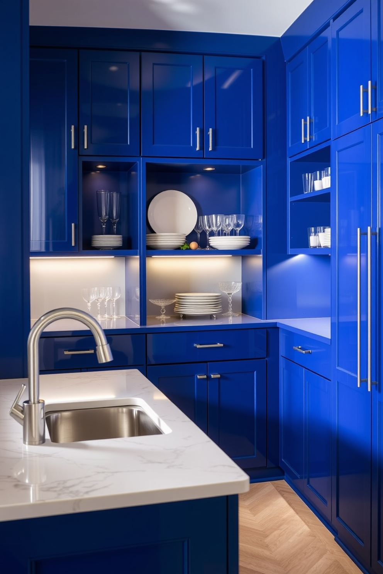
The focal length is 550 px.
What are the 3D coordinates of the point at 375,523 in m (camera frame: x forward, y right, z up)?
(2.29, 0.76, -0.98)

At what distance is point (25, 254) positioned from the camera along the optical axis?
2.02 meters

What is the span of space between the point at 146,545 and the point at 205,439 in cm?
29

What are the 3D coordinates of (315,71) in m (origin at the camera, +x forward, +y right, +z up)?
(3.01, 0.67, 1.17)

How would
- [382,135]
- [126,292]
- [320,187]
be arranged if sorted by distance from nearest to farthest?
[382,135], [320,187], [126,292]

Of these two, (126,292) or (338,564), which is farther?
(126,292)

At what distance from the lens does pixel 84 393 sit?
1.79m

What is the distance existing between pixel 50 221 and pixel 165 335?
95cm

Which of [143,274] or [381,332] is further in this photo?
[143,274]

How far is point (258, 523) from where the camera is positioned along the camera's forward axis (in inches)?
112

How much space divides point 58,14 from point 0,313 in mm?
1908

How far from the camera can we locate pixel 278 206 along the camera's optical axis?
11.5 ft

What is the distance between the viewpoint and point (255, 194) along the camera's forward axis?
3.59 meters

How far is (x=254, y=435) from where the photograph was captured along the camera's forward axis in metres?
3.38

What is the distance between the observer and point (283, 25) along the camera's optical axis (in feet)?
10.8

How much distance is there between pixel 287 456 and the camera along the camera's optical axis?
3.30m

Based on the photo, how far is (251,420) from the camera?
11.1ft

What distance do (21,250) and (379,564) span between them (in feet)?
6.22

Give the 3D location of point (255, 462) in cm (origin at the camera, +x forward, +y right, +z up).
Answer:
(339, 39, -108)

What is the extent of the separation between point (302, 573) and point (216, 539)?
152 cm

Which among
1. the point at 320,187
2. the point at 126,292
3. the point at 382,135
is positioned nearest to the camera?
the point at 382,135

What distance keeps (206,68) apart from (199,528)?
291cm

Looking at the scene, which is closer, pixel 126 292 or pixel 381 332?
pixel 381 332
